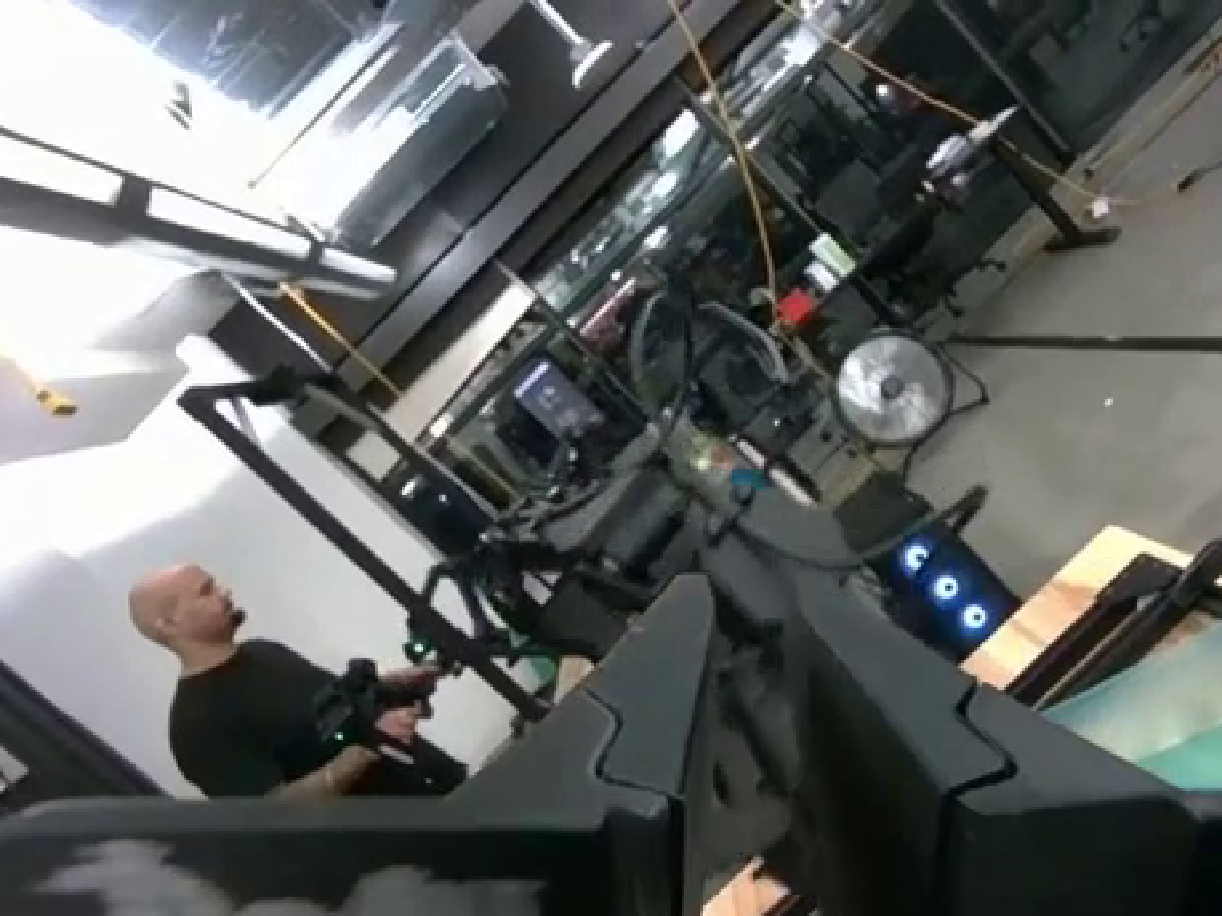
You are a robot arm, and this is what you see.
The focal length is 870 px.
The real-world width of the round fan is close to 0.5 m.
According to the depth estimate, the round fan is 3.8 m from the camera.
